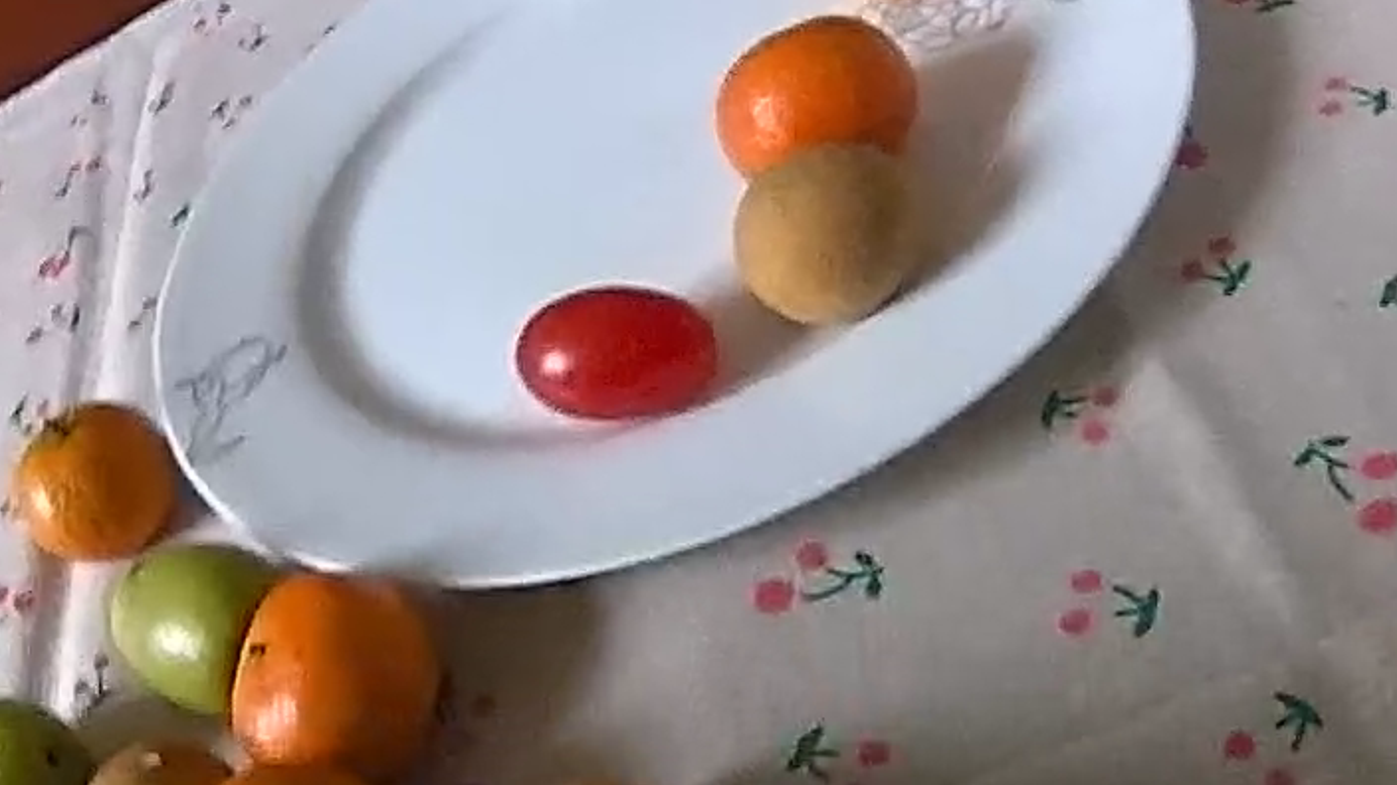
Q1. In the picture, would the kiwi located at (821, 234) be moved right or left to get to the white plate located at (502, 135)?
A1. Left.

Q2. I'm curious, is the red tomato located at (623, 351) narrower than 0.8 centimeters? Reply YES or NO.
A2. NO.

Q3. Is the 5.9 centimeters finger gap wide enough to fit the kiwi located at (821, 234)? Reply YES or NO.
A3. YES.

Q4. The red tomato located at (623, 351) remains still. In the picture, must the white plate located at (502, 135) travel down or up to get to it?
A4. Down.

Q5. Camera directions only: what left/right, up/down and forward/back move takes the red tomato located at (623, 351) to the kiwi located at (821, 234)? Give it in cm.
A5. Right 2.9 centimeters; up 1.6 centimeters; back 1.0 centimeters.

